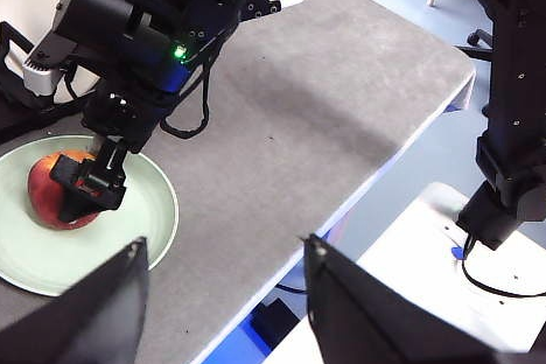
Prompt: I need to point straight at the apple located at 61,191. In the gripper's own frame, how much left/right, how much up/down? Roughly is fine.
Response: left: 6in / down: 5in

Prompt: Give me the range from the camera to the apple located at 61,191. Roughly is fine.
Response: 19in

